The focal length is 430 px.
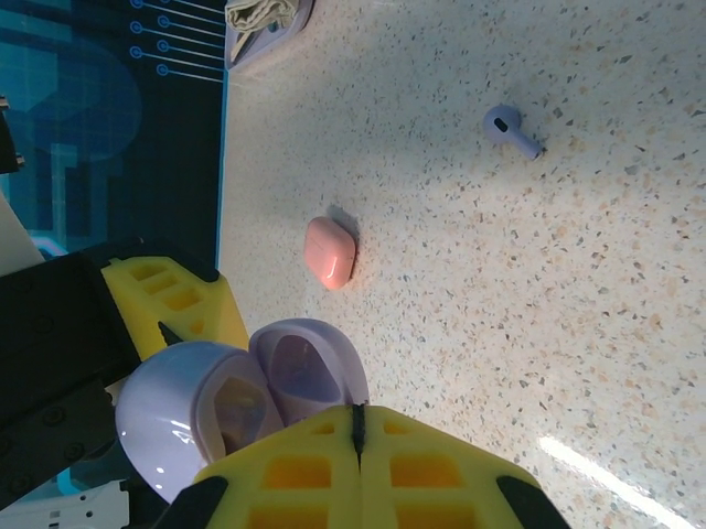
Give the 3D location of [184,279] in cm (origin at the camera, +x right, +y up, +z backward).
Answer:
(-5.7, -0.3, -14.3)

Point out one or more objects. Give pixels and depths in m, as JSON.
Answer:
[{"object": "open lilac charging case", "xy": [299, 369], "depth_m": 0.099}, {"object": "shut pink case", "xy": [332, 251], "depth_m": 0.307}]

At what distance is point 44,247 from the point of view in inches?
26.25

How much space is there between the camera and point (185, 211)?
29.77 inches

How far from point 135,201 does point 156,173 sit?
58mm

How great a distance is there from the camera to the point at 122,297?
0.139 meters

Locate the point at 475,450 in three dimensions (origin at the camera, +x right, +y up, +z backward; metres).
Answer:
(0.020, -0.029, -0.069)

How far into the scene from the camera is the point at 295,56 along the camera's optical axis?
424mm

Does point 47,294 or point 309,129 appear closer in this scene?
point 47,294

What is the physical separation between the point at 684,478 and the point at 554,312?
0.066 m

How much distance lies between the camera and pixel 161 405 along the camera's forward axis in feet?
0.300

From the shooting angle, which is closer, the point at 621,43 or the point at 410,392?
the point at 621,43

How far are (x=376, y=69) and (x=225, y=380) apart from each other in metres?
0.258

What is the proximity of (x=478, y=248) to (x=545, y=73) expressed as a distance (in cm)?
8.1

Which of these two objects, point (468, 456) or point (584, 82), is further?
point (584, 82)

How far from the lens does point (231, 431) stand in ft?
0.316

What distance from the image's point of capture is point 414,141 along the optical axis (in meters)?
0.255

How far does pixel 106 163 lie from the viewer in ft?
2.253
